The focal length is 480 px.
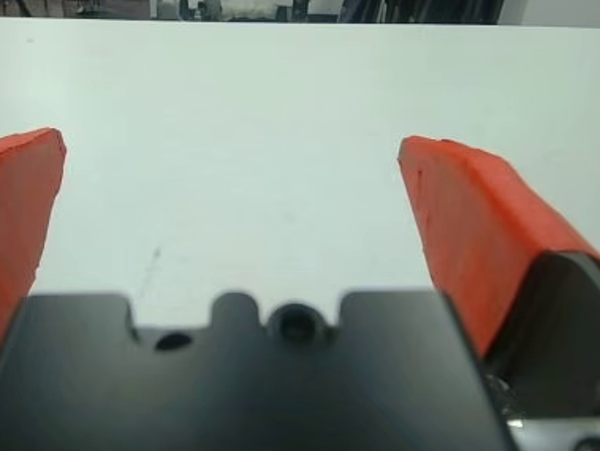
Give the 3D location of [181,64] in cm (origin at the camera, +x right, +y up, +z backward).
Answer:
(-11.7, 16.0, -45.1)

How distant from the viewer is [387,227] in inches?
10.43

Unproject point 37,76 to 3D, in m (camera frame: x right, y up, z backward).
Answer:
(-0.234, 0.133, -0.391)

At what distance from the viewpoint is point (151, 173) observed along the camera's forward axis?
0.923 ft

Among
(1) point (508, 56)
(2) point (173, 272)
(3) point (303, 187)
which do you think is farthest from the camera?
(1) point (508, 56)

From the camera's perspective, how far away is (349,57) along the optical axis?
1.671 feet

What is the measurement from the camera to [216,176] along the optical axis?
0.286 m

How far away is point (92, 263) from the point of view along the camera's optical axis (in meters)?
0.211

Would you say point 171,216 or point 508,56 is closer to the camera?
point 171,216

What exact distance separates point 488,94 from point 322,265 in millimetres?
300

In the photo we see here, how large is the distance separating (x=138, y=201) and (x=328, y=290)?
11.5 centimetres

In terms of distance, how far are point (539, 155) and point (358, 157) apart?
0.416ft

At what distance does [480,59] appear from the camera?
0.544 m

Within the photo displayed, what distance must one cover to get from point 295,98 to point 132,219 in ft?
0.685

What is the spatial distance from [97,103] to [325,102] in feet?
0.613

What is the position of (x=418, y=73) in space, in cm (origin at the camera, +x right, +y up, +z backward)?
(11.8, 15.2, -48.6)

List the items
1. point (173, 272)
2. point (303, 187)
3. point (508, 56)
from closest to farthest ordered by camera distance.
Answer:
point (173, 272) → point (303, 187) → point (508, 56)

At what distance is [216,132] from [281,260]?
14.2cm

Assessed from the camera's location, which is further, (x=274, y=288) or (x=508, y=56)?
(x=508, y=56)

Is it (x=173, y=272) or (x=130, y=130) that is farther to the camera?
(x=130, y=130)

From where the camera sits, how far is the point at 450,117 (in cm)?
39.4

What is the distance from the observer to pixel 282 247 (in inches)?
9.41

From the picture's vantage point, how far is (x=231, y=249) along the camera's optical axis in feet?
0.764
